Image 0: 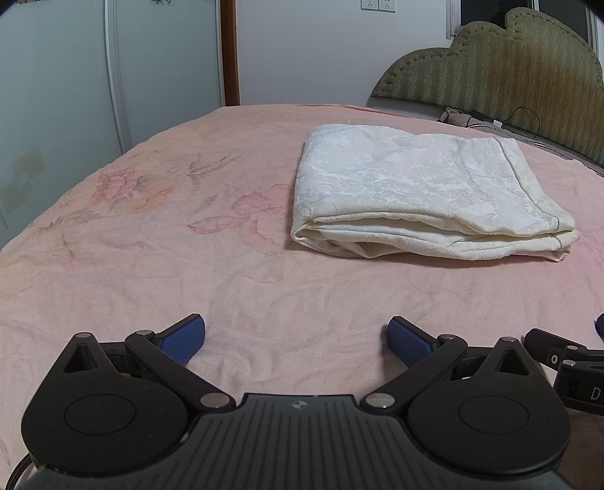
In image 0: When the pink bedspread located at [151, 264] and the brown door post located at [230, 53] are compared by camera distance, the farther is the brown door post.
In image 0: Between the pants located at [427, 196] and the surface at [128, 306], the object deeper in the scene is the pants located at [427, 196].
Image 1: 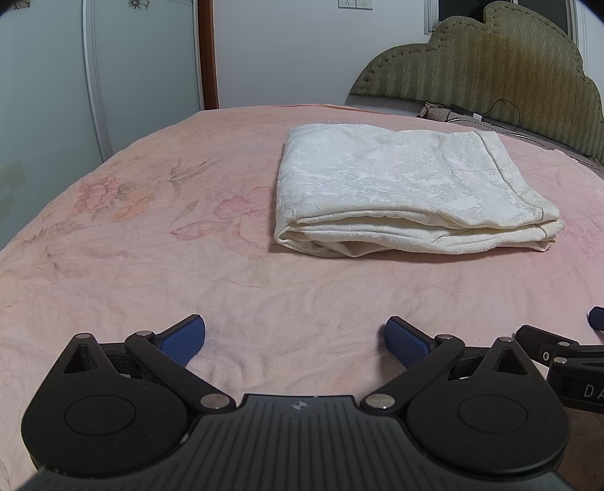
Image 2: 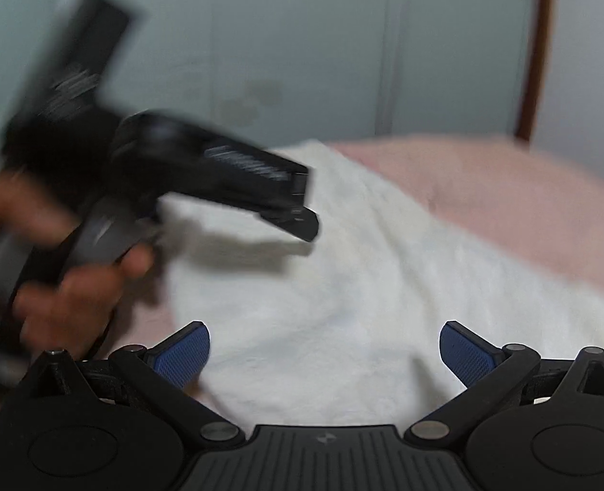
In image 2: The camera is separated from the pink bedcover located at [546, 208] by 0.369 meters.
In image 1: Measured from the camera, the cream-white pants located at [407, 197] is 0.202 meters away.
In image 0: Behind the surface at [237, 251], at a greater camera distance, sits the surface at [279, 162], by 0.124 meters.
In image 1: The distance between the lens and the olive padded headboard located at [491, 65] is 0.967 meters.
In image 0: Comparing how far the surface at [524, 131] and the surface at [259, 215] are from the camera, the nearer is the surface at [259, 215].
